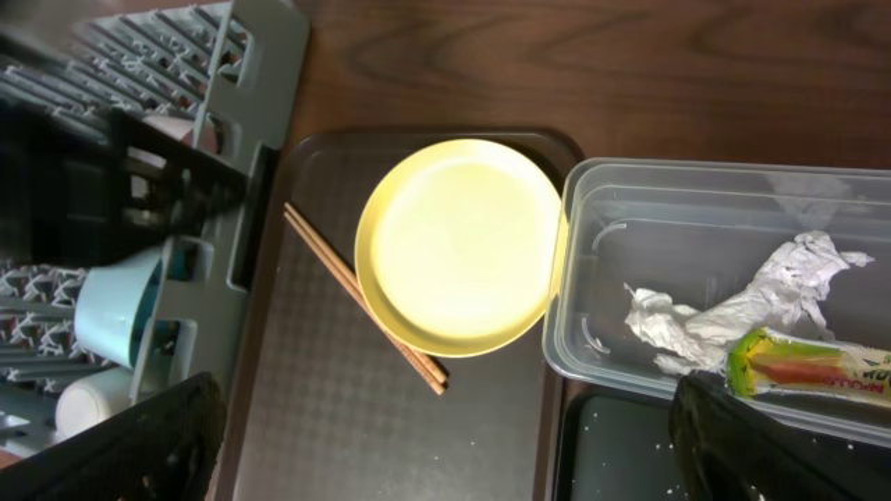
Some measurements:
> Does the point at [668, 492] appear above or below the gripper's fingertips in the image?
below
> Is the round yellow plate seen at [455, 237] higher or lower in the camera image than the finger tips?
higher
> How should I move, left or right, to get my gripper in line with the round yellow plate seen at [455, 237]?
right
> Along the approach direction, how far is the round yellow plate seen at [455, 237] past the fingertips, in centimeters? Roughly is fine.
30 centimeters
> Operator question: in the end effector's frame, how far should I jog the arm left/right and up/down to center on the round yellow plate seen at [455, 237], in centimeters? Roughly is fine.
right: 1 centimeter, down: 9 centimeters
